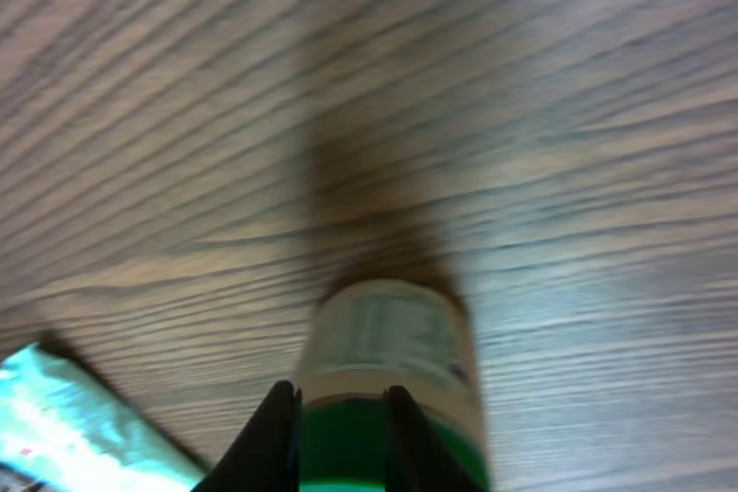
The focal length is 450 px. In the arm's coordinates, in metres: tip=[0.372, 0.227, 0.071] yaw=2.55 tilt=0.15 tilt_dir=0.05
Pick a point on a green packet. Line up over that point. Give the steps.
Green packet: at (37, 414)
Going straight down, the gripper lands at: (380, 236)
Offset right in the image ~ -0.151 m
Offset up in the image ~ -0.089 m
Image right, in the arm's axes = (cos(yaw), sin(yaw)) = (cos(2.55), sin(2.55)) = (-0.830, 0.558)
Image up, in the arm's axes = (-sin(yaw), cos(yaw)) = (-0.558, -0.830)
Move = offset right * image right + offset up * image up = -0.151 * (-0.830, 0.558) + (-0.089) * (-0.558, -0.830) = (0.175, -0.010) m
Target = tip + move = (0.372, 0.227) + (0.175, -0.010) = (0.547, 0.217) m
Distance to move = sqrt(0.175**2 + (-0.010)**2) = 0.175 m
Lined up to begin with (within 0.02 m)? 0.175 >= 0.02, so no
